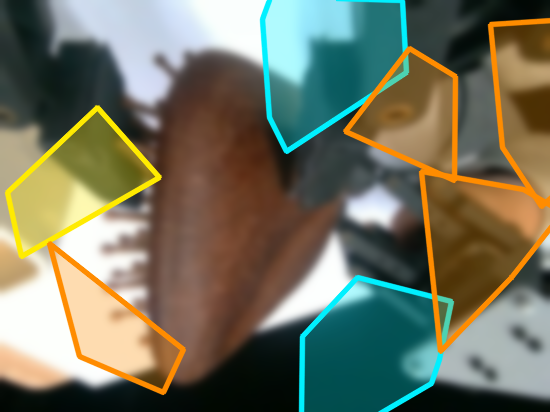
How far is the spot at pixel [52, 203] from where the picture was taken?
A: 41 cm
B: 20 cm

B

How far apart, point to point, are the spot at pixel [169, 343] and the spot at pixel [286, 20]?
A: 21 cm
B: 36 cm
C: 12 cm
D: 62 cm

A

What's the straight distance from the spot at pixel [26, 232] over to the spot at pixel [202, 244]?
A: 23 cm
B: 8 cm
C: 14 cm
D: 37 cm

C

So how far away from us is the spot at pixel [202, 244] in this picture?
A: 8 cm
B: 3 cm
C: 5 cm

A

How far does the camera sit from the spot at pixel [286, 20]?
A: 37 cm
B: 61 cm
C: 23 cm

C

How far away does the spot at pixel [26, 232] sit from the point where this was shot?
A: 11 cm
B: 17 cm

B

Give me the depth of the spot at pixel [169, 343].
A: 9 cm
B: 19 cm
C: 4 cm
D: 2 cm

A

